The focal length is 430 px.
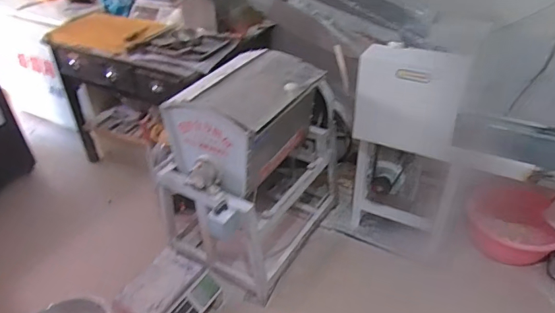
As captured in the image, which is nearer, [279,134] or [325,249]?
[279,134]

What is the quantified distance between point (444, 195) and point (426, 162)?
19.1 centimetres

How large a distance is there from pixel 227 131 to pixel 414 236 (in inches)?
46.44

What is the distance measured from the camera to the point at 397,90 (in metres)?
1.78

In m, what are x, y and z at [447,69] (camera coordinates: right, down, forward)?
(0.683, -0.348, 1.781)

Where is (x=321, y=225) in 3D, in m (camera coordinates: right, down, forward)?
(0.219, 0.351, 2.181)

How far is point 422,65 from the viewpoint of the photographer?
1742 millimetres

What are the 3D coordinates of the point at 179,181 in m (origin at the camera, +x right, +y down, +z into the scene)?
(-0.404, 0.105, 1.727)

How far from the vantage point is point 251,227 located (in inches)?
64.03

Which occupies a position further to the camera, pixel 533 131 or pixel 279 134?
pixel 533 131

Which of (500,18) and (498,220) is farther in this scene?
(498,220)

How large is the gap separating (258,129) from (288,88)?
0.26 meters

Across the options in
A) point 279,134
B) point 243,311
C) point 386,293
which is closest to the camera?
point 279,134

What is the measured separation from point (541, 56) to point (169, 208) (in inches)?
66.27

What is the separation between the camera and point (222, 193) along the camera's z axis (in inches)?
64.61

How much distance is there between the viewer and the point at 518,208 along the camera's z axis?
206.6 centimetres

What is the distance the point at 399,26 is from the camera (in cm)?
193.3

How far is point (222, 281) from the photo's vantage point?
1889 mm

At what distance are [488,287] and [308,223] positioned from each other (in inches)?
34.32

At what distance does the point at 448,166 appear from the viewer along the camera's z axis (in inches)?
79.82

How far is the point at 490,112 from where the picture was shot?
1927 millimetres

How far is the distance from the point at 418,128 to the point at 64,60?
194.6 cm

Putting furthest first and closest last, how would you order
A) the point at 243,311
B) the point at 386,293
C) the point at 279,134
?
the point at 386,293, the point at 243,311, the point at 279,134
